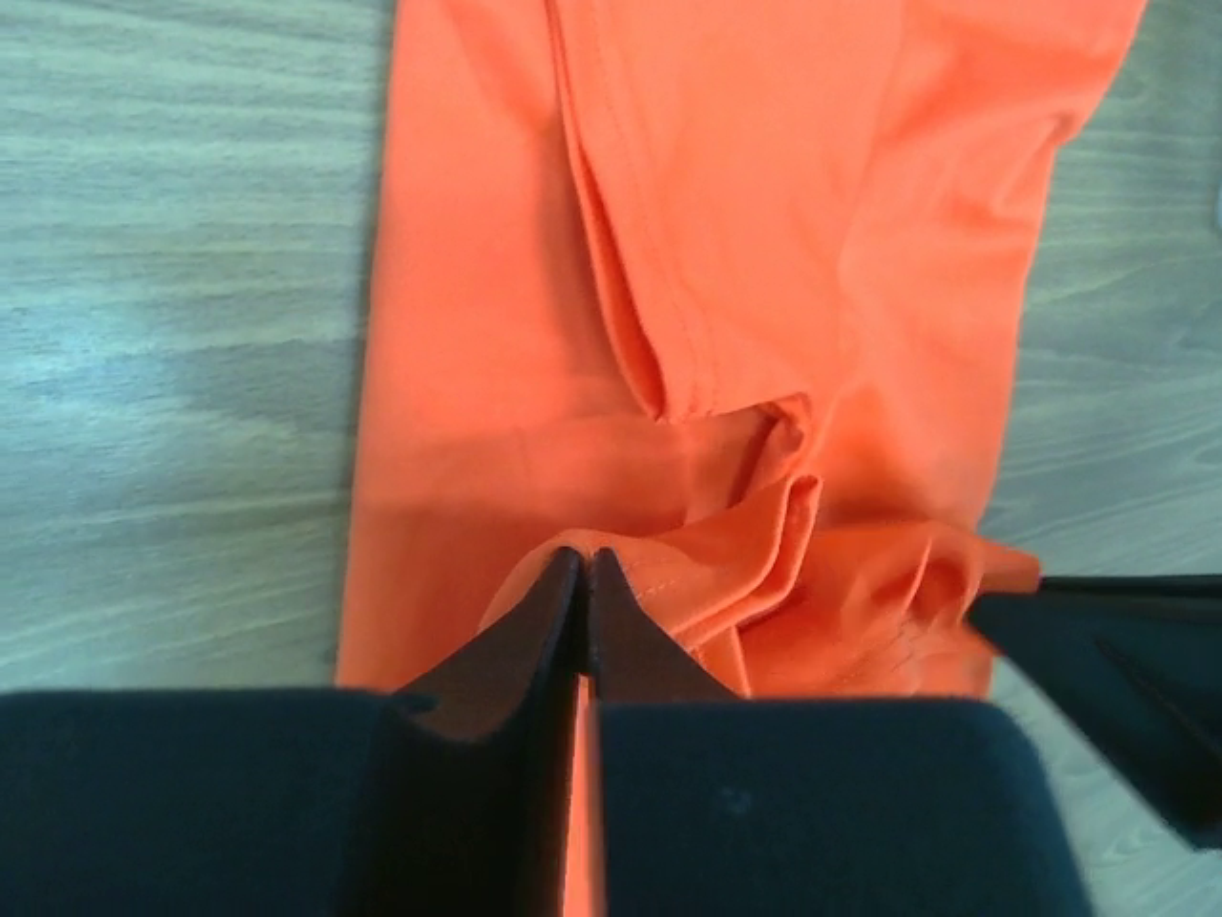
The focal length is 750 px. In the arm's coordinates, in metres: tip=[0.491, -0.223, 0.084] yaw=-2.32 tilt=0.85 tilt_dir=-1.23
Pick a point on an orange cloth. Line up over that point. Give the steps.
Orange cloth: pixel (707, 247)
Going straight down, the gripper lands at: (495, 512)
Offset right in the picture ~ 0.053 m
Offset up in the picture ~ 0.068 m
Picture right, in the arm's axes = (cos(yaw), sin(yaw)) = (cos(-2.32), sin(-2.32)) = (-0.681, -0.732)
Picture up, in the arm's axes = (-sin(yaw), cos(yaw)) = (0.732, -0.681)
Move = offset right * picture right + offset up * picture up = 0.053 * (-0.681, -0.732) + 0.068 * (0.732, -0.681) = (0.014, -0.085) m
Goal = tip + move = (0.491, -0.223) + (0.014, -0.085) = (0.505, -0.308) m
Distance to move = sqrt(0.014**2 + (-0.085)**2) = 0.086 m
Lined up before moving (within 0.02 m)? 0.086 >= 0.02, so no
